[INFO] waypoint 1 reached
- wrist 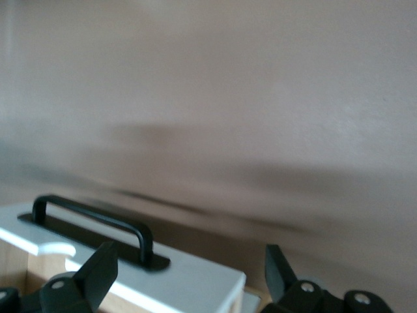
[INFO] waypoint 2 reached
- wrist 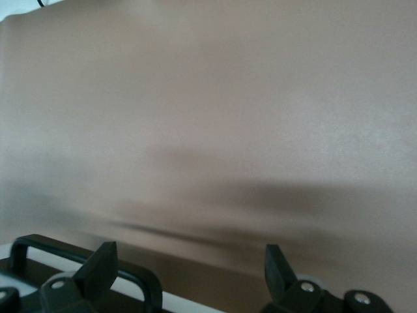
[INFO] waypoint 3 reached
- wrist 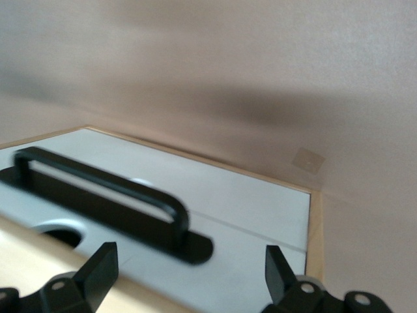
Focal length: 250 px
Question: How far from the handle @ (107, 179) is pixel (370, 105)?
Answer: 24.0 cm

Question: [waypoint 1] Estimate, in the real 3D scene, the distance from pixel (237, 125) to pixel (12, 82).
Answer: 54.2 cm

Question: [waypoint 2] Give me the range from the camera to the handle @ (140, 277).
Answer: 18.8 cm

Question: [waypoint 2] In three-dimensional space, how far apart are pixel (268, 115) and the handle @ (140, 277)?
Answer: 21.1 cm

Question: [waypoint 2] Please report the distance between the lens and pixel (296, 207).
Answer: 27.7 cm

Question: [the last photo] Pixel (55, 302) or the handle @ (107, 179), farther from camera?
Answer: the handle @ (107, 179)

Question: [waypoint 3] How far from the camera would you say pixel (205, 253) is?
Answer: 17.0 cm

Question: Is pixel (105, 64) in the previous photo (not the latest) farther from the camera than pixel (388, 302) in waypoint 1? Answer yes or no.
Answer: yes

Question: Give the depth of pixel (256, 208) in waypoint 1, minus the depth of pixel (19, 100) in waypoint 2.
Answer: -16.1 cm

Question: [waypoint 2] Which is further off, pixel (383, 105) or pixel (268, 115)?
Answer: pixel (268, 115)

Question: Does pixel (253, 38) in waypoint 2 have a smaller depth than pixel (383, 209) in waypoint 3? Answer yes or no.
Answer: no

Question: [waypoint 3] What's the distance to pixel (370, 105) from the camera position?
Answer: 23.7 cm

